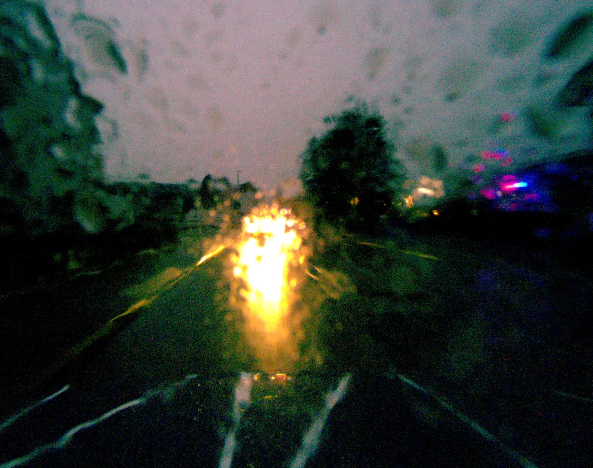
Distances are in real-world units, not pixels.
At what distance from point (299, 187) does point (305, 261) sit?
40.9 meters

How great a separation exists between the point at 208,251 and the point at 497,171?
20.2 m

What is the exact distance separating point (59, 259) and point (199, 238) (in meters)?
15.5

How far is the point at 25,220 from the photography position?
10.7m

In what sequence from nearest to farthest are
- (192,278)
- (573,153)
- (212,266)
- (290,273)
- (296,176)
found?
(192,278) < (290,273) < (212,266) < (573,153) < (296,176)

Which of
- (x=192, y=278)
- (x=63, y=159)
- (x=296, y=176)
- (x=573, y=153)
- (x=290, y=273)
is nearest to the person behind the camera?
(x=192, y=278)

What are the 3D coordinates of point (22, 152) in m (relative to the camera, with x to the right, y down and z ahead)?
(-11.18, -3.30, 10.51)

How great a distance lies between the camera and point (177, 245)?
16.2 m

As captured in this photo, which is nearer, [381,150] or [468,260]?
[468,260]

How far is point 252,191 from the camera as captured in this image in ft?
235

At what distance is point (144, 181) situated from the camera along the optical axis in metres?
60.7

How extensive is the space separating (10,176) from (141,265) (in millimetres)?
6487

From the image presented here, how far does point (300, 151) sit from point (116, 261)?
145ft

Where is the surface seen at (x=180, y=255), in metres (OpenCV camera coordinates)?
(-5.11, 0.95, 12.53)

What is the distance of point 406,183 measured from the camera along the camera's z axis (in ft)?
136

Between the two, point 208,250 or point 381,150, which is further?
point 381,150

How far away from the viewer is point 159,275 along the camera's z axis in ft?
28.2

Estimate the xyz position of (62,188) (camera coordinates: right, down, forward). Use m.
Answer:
(-11.60, -2.21, 13.14)

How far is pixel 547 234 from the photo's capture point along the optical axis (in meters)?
16.7

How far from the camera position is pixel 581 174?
16.0m

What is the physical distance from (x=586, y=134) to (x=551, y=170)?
2.06m

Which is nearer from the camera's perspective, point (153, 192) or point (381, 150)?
point (381, 150)

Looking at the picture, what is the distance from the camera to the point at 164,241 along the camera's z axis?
46.2 feet
